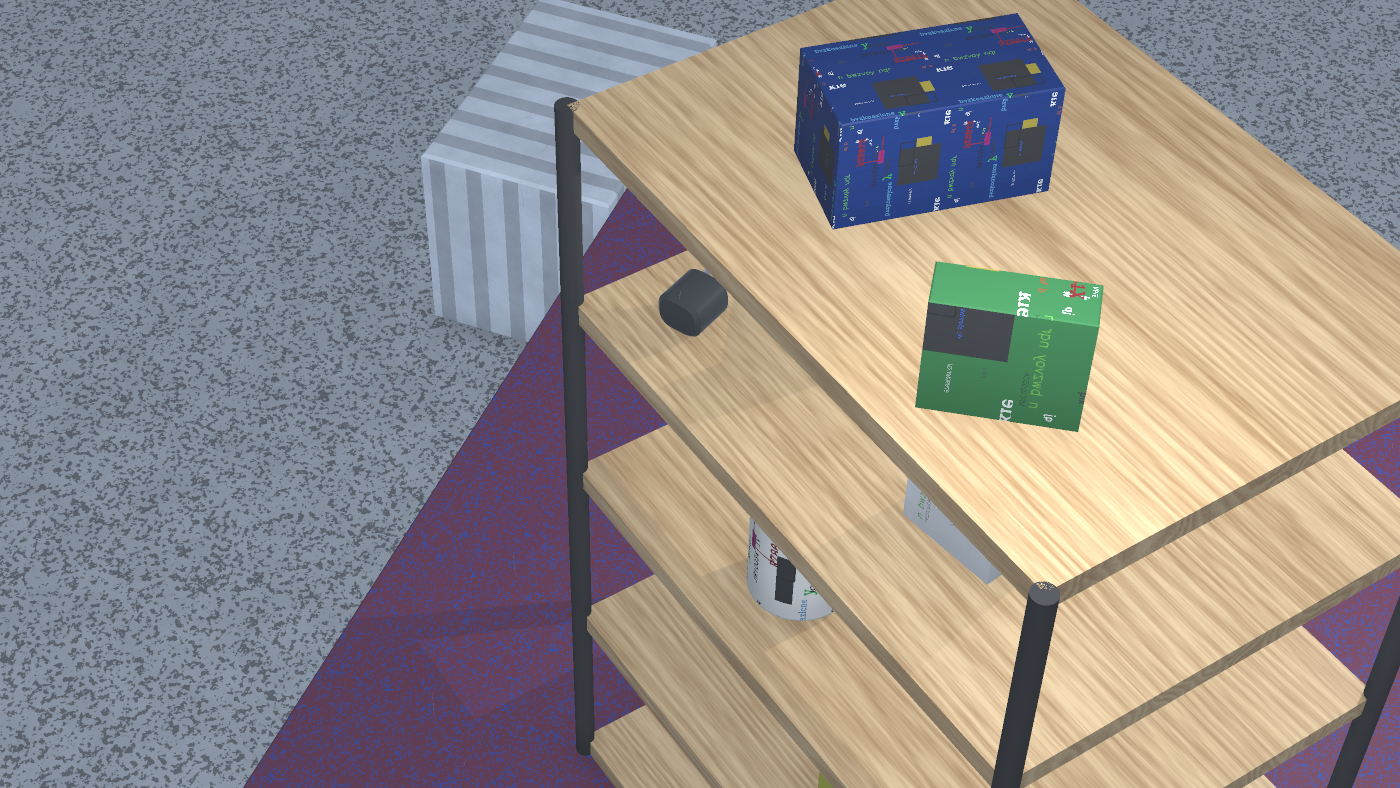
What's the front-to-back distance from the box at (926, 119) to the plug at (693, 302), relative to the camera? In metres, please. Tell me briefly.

Just about 0.18 m.

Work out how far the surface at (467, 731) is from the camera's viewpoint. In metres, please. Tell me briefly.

It's roughly 1.73 m from the lens.

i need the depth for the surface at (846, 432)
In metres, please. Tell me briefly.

About 1.31 m from the camera.

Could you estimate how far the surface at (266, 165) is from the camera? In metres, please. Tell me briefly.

It's roughly 3.28 m from the lens.

